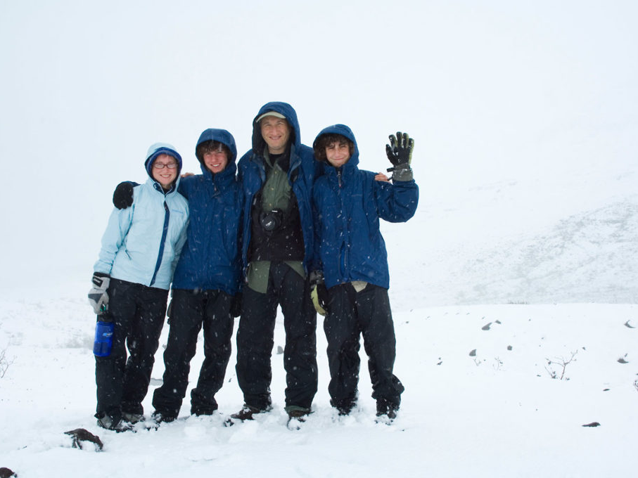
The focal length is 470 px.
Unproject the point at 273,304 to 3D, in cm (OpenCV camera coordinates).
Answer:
(-40, 57, 402)

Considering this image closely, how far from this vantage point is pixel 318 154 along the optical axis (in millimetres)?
4074

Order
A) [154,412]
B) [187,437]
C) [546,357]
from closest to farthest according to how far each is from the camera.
1. [187,437]
2. [154,412]
3. [546,357]

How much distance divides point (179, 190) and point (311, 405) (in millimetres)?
2268

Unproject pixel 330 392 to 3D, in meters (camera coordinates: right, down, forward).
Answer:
(0.09, 1.31, 3.97)

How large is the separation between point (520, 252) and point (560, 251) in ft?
4.55

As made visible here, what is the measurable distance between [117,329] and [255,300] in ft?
3.77

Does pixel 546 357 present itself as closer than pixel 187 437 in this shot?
No

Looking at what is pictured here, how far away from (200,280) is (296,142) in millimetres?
1450

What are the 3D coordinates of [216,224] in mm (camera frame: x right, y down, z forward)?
(-882, -124, 3993)

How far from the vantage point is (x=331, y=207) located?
3861 millimetres

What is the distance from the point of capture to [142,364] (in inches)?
157

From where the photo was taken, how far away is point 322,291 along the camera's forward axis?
392cm

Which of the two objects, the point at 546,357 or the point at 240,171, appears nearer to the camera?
the point at 240,171

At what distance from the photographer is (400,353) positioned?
9.28 meters

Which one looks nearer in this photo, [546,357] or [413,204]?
[413,204]

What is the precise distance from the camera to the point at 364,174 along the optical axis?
395cm

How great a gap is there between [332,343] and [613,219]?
17029 mm

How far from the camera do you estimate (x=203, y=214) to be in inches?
159

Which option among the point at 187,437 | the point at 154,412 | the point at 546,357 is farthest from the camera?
the point at 546,357

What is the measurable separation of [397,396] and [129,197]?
2778 mm

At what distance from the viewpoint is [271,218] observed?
3.80 metres

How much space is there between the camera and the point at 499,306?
10.8m
